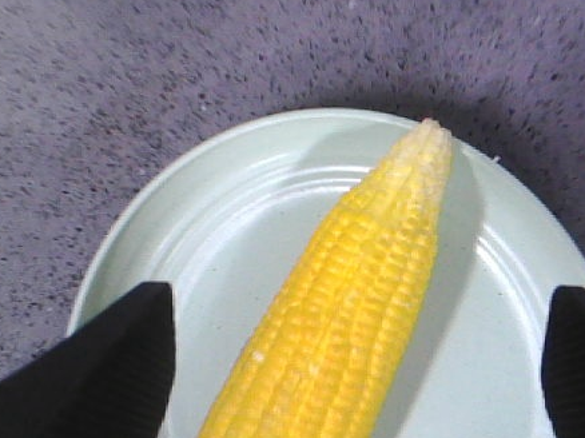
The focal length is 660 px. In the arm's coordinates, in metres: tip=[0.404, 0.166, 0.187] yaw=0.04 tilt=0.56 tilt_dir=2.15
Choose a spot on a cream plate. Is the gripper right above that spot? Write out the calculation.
Cream plate: at (221, 227)
Where the gripper would land: (458, 290)
Offset right in the image ≈ -0.088 m
Offset up in the image ≈ 0.020 m
Image right, in the arm's axes = (cos(yaw), sin(yaw)) = (cos(0.04), sin(0.04)) = (0.999, 0.040)
Image up, in the arm's axes = (-sin(yaw), cos(yaw)) = (-0.040, 0.999)
Move = offset right × image right + offset up × image up = -0.088 × (0.999, 0.040) + 0.020 × (-0.040, 0.999) = (-0.089, 0.016) m
Goal = tip + move = (0.404, 0.166) + (-0.089, 0.016) = (0.315, 0.182) m
Distance to move = √((-0.089)² + 0.016²) = 0.090 m
Lined up (within 0.02 m)? 0.090 ≥ 0.02, so no
